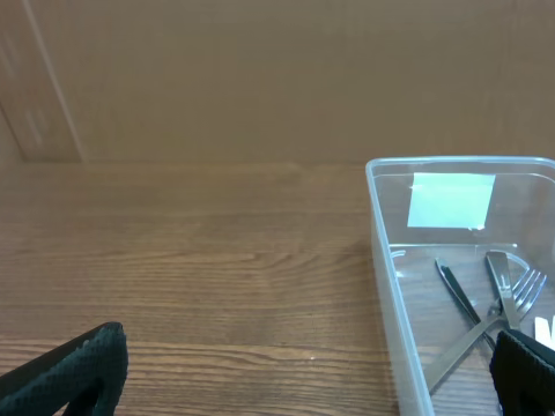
Prompt: Range to the brown cardboard wall located at [287, 80]? Roughly is fine. Say it as you would aloud. Not visible? Then just say 'none'.
Response: Five hundred fifty-three millimetres

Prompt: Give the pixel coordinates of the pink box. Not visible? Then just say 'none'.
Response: none

Prompt: What's the distance from my viewpoint to point [195, 52]? Roughly is fine. Say it as you would aloud.
Response: Five hundred fifty-two millimetres

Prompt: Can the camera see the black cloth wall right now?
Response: No

Prompt: distance point [14, 259] and point [49, 35]
Roughly is fine. Say it as you would aloud.
Response: Three hundred thirty-seven millimetres

